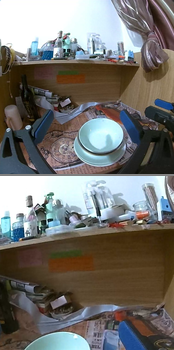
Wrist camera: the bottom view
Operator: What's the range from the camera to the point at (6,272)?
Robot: 675 mm
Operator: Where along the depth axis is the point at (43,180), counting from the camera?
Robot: 601 mm
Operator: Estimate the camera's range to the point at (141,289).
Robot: 579 mm
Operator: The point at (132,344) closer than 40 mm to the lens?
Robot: No
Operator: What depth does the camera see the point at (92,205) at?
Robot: 533 mm
